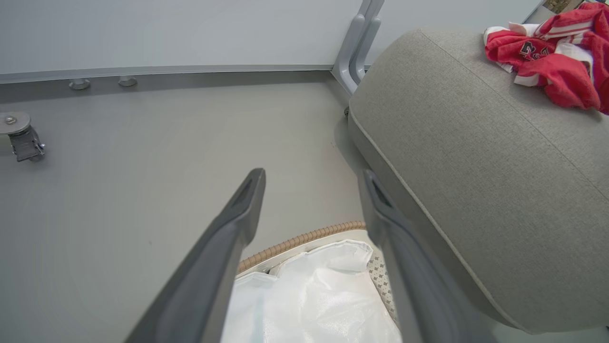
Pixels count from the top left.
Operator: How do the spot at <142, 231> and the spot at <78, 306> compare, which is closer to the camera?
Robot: spot at <78, 306>
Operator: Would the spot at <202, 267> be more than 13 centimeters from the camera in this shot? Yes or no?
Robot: No
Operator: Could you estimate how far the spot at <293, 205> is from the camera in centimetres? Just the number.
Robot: 53.3
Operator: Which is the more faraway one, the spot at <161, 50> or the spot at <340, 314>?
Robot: spot at <161, 50>
